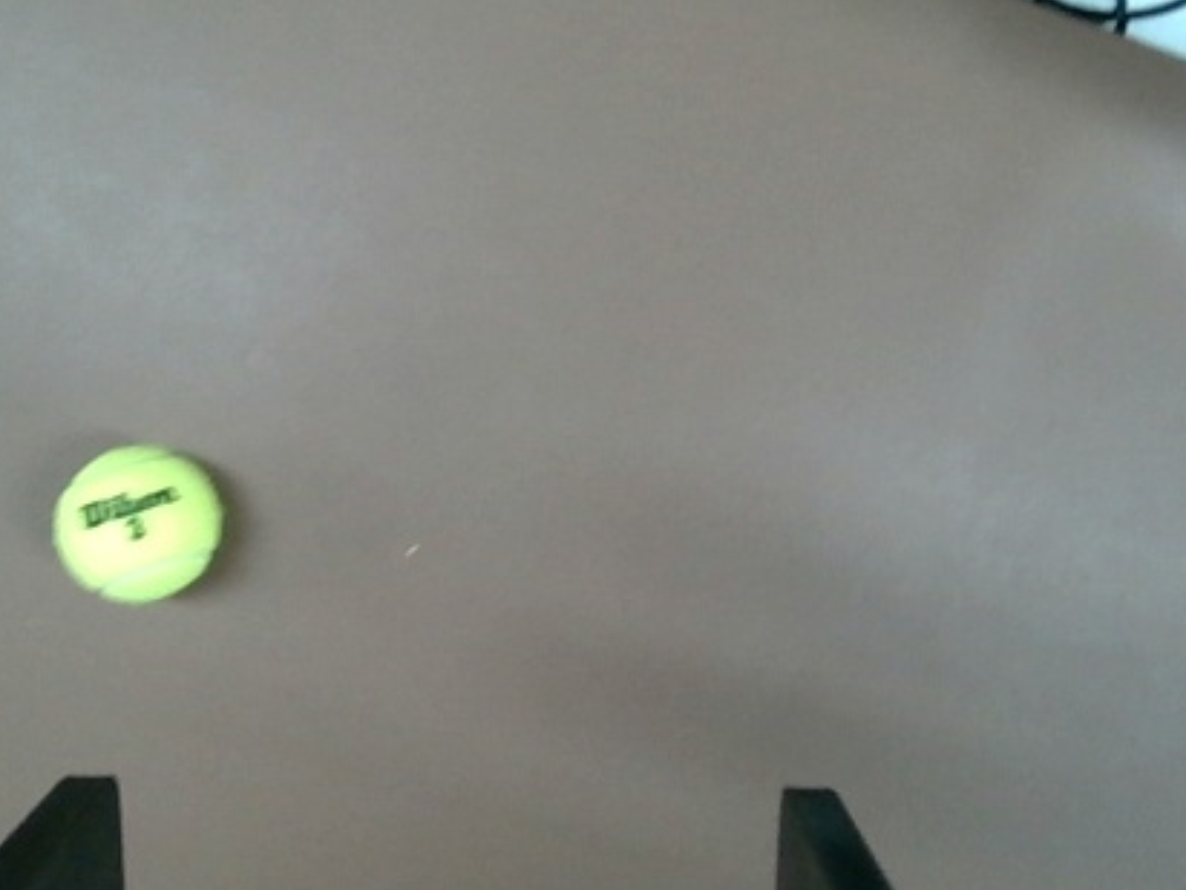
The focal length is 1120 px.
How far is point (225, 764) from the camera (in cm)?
54.0
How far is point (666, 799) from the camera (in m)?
0.553
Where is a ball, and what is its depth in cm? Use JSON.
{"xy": [139, 522], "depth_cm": 47.4}
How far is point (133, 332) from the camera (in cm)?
52.9
